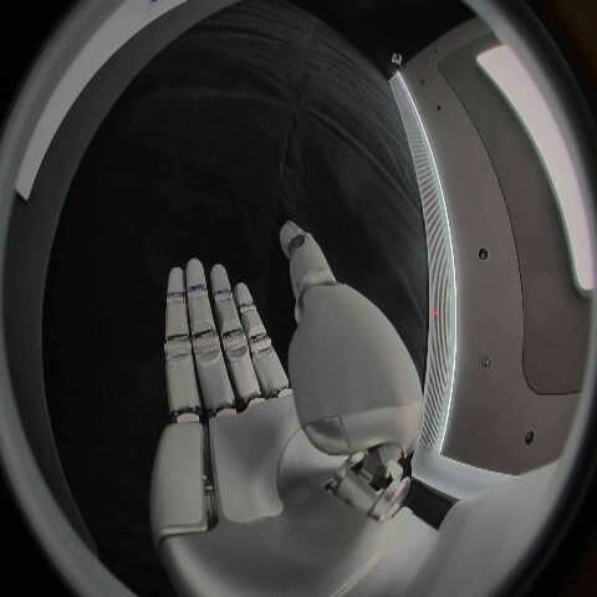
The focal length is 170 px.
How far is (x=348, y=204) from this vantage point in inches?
28.45

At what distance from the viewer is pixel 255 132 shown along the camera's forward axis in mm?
536

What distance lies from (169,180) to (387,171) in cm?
127.2

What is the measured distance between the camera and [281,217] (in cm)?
56.2

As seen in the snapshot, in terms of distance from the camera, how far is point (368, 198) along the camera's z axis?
804 mm

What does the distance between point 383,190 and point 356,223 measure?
408 millimetres

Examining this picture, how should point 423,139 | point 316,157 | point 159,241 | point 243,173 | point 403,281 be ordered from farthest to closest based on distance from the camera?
1. point 423,139
2. point 403,281
3. point 316,157
4. point 243,173
5. point 159,241

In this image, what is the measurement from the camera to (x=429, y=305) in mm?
1068

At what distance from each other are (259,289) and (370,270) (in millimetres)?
531

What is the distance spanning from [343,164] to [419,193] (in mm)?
1076

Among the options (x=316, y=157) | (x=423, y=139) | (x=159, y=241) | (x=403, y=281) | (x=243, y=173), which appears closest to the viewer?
(x=159, y=241)

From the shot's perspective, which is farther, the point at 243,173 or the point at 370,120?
the point at 370,120

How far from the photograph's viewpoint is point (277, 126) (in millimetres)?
584

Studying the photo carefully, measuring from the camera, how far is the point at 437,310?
1.027 m

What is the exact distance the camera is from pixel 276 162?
1.869 feet

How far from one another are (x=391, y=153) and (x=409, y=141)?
2.447 ft

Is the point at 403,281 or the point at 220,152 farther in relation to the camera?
the point at 403,281

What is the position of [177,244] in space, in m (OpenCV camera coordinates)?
(-0.339, -0.124, 0.408)

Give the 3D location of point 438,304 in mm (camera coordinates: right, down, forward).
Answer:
(1135, 41, 1029)

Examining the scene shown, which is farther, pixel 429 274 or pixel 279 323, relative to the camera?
pixel 429 274

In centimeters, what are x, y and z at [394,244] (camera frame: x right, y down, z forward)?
(60.5, -25.5, 88.0)

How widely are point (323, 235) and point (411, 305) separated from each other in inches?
28.80

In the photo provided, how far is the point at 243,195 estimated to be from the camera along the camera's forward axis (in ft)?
1.660
